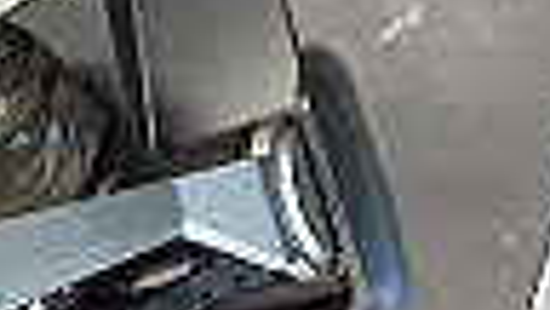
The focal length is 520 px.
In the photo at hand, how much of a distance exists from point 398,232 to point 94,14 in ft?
1.22

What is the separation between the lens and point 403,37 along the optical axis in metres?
0.39

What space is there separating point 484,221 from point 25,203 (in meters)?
0.32

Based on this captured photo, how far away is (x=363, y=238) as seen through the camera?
1.255 feet

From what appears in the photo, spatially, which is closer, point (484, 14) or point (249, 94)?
point (484, 14)

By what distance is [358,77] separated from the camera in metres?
0.40

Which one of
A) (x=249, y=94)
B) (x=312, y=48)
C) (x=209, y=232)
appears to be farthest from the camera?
(x=249, y=94)

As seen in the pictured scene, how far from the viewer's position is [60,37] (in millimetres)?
542

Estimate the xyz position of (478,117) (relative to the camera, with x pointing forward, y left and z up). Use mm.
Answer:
(361, -144, 26)

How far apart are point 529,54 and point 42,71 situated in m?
0.36

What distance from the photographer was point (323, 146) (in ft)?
1.29

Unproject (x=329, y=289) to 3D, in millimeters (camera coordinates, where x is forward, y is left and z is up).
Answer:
(405, -43, -105)

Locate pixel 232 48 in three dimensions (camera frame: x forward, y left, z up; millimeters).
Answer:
(491, 40, 101)

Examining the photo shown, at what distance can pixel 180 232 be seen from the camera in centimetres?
27.1

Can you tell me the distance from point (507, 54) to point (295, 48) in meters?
0.17

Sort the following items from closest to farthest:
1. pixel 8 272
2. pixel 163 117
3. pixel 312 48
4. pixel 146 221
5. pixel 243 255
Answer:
pixel 8 272 → pixel 146 221 → pixel 243 255 → pixel 312 48 → pixel 163 117

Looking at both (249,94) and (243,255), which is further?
(249,94)

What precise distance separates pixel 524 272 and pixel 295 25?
0.25 m

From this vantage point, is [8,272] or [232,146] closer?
[8,272]

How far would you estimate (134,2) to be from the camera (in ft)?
1.78

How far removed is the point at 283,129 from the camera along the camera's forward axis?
0.37m

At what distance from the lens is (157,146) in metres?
0.52

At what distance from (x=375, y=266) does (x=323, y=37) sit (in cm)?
18.2
